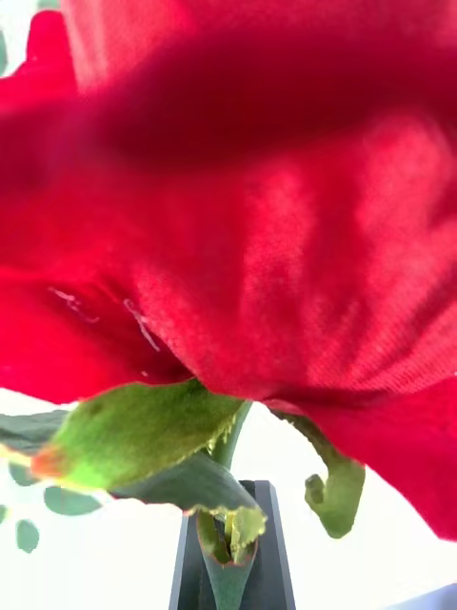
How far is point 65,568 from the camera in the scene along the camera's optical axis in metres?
0.35

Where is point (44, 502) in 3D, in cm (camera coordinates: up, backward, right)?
(-17.9, -33.8, -16.4)

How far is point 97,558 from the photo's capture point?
0.35m

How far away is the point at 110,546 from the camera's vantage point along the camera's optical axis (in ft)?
1.17

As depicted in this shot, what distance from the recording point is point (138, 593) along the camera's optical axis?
0.37 m

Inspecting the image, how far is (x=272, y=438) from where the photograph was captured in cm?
36.1

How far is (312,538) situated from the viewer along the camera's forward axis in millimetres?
316

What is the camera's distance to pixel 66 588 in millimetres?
353

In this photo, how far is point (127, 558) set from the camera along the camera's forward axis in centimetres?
36.1

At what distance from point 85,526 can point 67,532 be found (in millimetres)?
17

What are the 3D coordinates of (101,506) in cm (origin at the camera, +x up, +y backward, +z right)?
(-18.8, -34.8, -11.5)

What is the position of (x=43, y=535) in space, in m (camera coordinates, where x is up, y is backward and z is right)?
(-0.212, -0.343, -0.167)

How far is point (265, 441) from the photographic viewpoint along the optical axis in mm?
360
